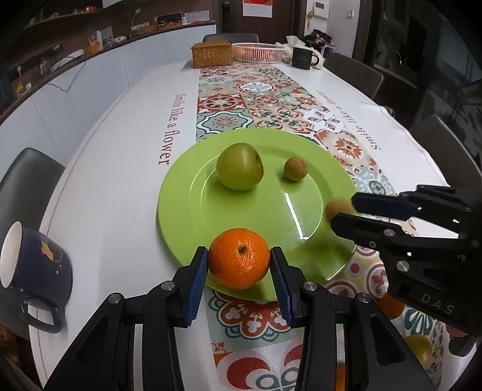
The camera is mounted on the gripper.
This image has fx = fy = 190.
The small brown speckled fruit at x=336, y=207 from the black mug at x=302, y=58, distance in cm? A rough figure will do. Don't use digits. Seventy-five centimetres
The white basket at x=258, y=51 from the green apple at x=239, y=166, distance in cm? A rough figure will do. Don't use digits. Seventy-one centimetres
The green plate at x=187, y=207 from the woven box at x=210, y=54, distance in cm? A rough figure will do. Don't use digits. Sixty-seven centimetres
